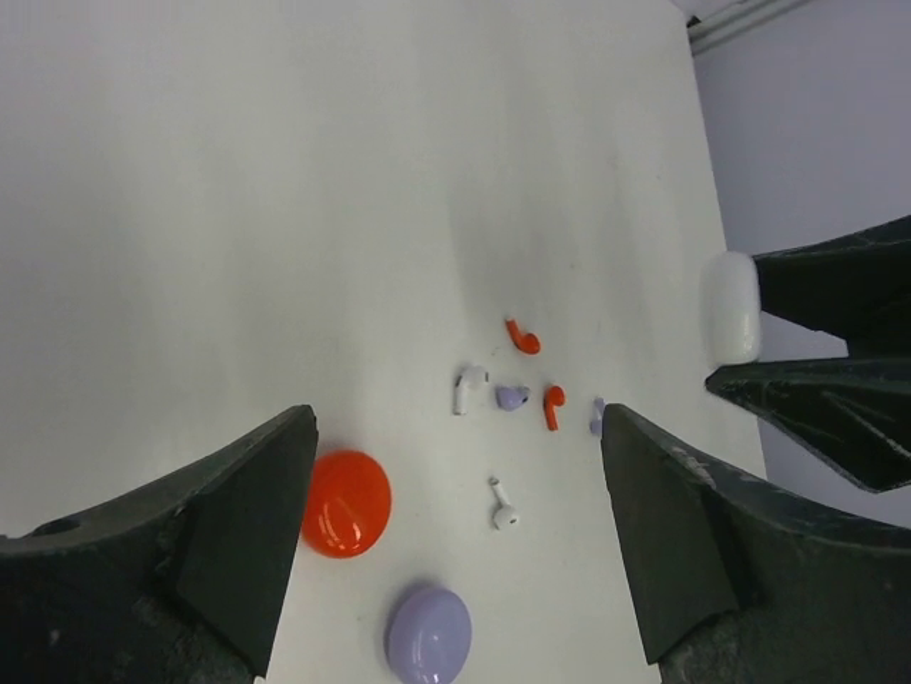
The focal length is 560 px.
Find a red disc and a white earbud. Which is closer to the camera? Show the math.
Red disc: at (349, 499), depth ≈ 25.3 cm
White earbud: at (473, 376), depth ≈ 33.9 cm
Comparison: 25.3 < 33.9
Answer: red disc
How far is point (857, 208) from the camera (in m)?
0.691
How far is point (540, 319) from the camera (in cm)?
41.0
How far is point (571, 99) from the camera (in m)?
0.488
